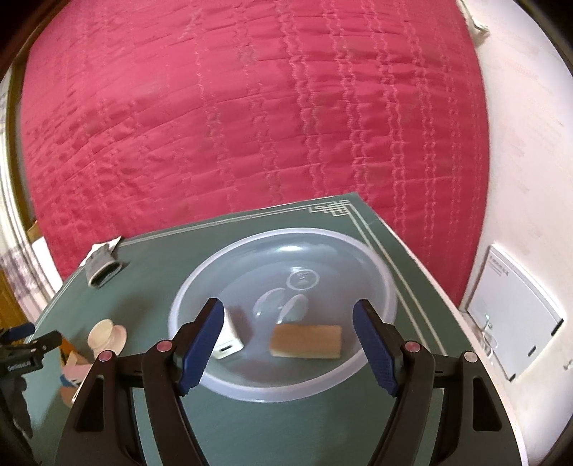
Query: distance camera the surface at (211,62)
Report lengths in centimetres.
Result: Roughly 33.1 cm.
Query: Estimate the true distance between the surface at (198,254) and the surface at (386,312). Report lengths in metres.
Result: Roughly 0.310 m.
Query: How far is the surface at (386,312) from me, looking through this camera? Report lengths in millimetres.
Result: Roughly 158 mm.
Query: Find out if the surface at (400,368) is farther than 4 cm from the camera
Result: Yes.
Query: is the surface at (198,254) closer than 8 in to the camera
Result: No.
